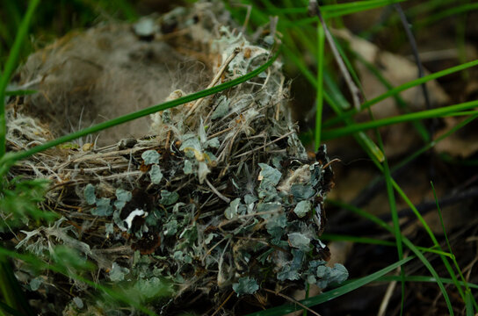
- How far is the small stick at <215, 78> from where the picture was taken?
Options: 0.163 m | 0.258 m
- 0.163 m
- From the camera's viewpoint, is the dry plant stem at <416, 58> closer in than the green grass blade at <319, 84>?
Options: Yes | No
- No
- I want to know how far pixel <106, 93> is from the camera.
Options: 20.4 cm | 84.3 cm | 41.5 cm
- 20.4 cm
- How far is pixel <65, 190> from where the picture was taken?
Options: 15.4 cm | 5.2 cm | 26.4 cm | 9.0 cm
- 15.4 cm
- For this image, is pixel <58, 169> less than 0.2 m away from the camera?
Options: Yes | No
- Yes
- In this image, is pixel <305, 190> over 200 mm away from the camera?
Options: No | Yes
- No
